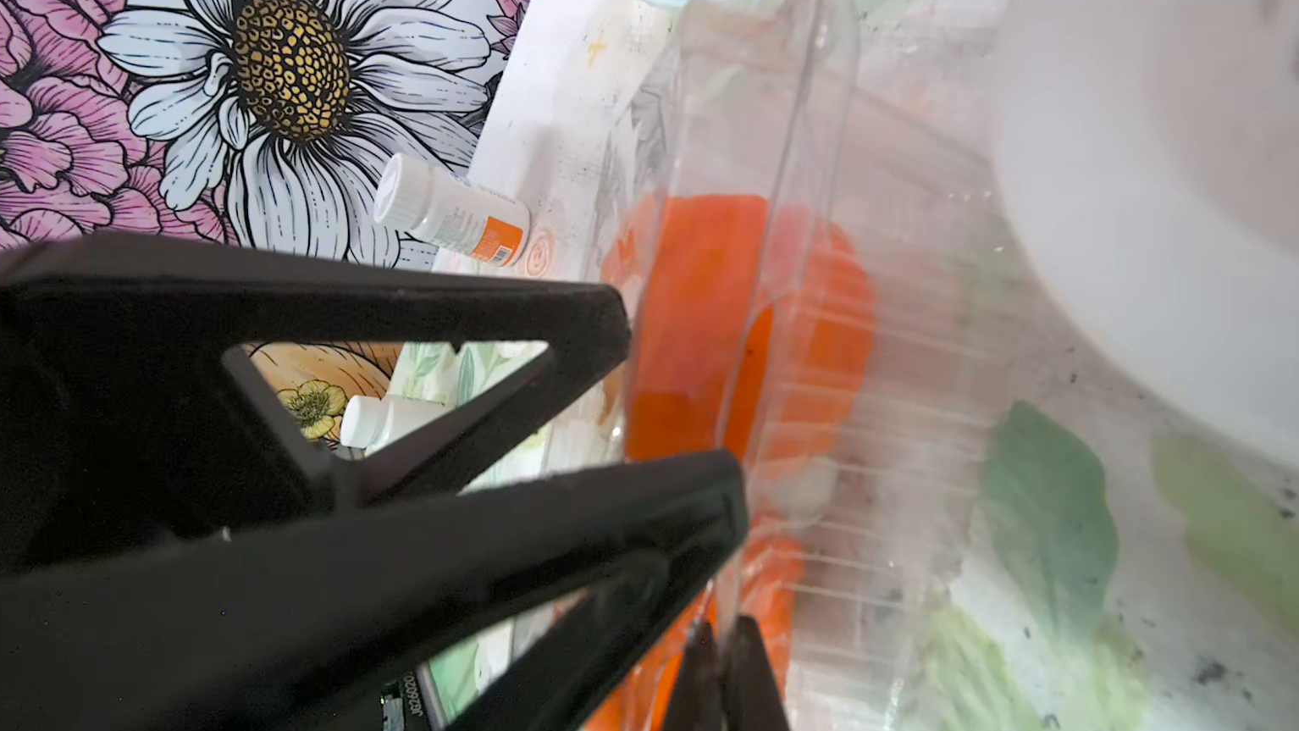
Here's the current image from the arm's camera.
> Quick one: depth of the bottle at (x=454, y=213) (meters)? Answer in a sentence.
Relative to the camera, the bottle at (x=454, y=213) sits at a depth of 0.335 meters.
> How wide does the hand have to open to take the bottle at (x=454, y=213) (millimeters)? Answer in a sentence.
In reality, the bottle at (x=454, y=213) is 38 millimeters wide.
